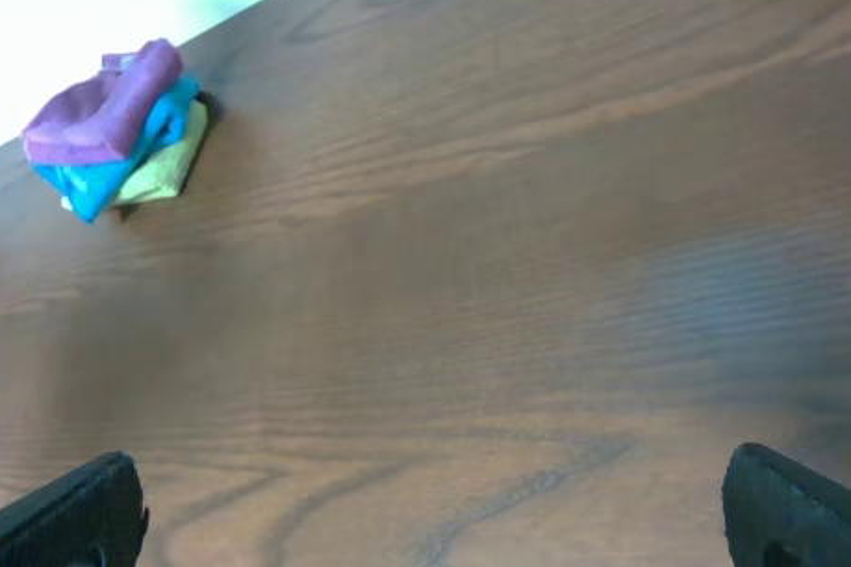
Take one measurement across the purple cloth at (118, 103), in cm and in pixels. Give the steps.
Real size ≈ 15.8 cm
Edges: (46, 162), (179, 55)
Size in the image = √((179 − 46)² + (162 − 55)²) = 171 px
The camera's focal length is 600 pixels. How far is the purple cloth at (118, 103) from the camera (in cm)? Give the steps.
Distance from the camera = focal length × real size / size in the image = 600 × 15.8 / 171 = 55.4 cm
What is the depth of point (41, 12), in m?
0.74
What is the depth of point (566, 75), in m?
0.38
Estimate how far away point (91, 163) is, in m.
0.54
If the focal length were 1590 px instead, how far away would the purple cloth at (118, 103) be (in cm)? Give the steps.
Distance from the camera = focal length × real size / size in the image = 1590 × 15.8 / 171 = 146.9 cm
